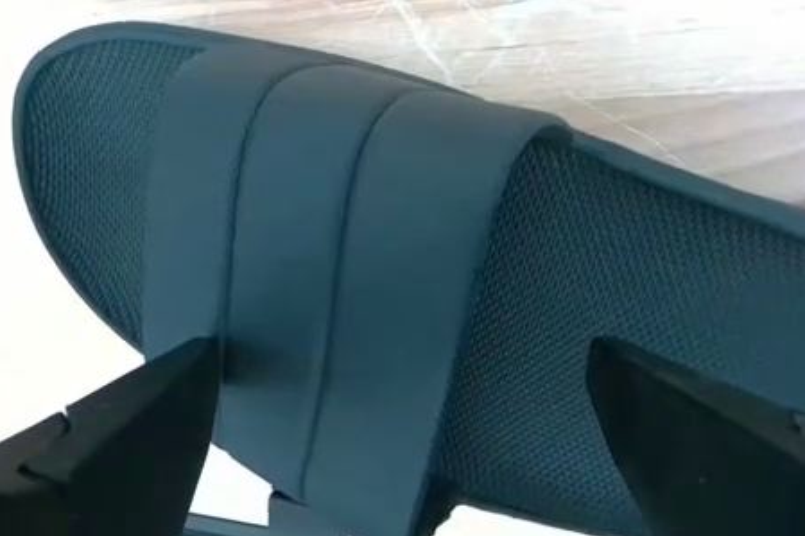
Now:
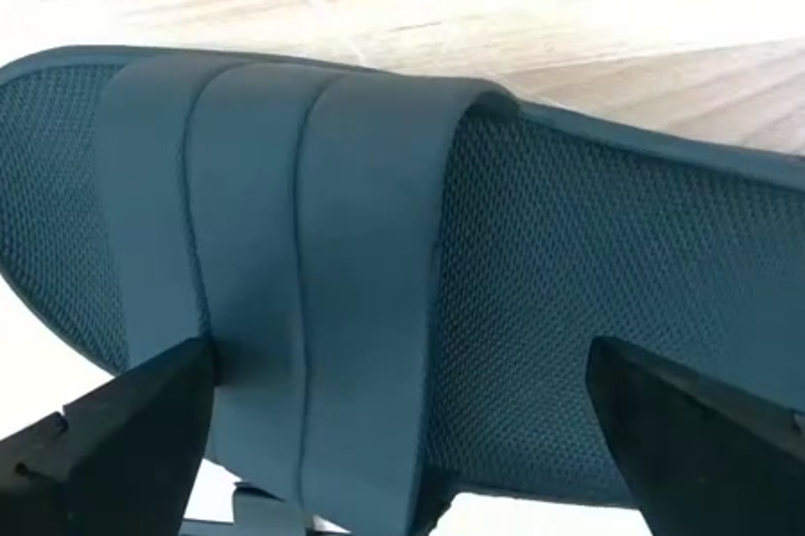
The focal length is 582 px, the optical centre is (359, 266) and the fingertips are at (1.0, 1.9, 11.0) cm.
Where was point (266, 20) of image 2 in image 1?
[353, 28]
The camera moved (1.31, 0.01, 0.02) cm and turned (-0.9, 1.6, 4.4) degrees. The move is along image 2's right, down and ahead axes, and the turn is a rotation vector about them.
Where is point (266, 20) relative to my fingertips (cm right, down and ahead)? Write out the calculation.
Same point in image 1: (353, 28)
Lens distortion: small
With the camera's turn undone = (353, 28) rotated by (0.9, -1.6, -4.4) degrees = (318, 19)
Parallax in x = 318 - 266 = 52 px
Pixels from centre = 318 - 359 = -41 px
Depth = (focal length * move right - pixels from centre * move ahead) / parallax = (582 * 1.31 - (-41) * 0.02) / 52 = (762.42 - (-0.82)) / 52 = 763.24 / 52 = 14.7 cm
Right of the camera = (x - centre x) * depth / focal length = (266 - 359) * 14.7 / 582 = -2.3 cm
Down from the camera = (y - centre y) * depth / focal length = (20 - 266) * 14.7 / 582 = -6.2 cm
Offset = (right, down, depth) - fingertips = (-2.3, -6.2, 14.7) - (1.0, 1.9, 11.0) = (-3.3, -8.1, 3.7) cm
Between the fingers? no
